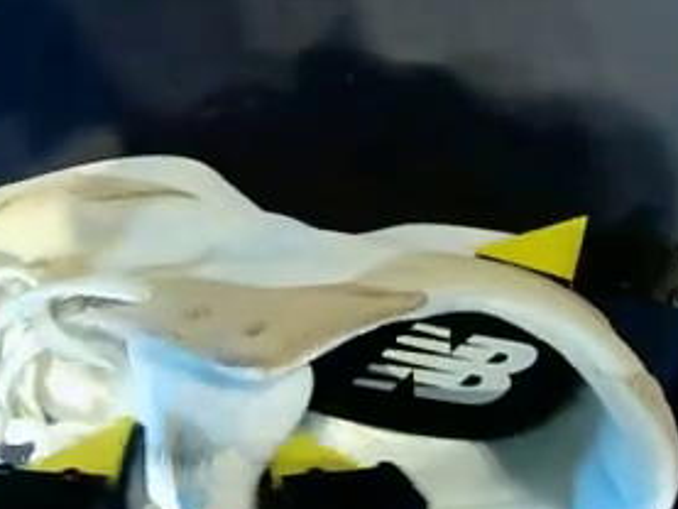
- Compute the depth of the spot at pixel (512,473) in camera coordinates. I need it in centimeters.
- 15.9 cm.
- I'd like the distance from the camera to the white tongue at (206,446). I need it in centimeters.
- 9.4 cm.
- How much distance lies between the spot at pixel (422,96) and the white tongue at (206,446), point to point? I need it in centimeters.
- 15.0 cm.
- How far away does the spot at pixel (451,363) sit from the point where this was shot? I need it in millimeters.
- 172 mm.
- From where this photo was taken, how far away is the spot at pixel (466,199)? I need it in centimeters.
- 20.2 cm.
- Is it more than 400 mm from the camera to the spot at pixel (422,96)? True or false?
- False.
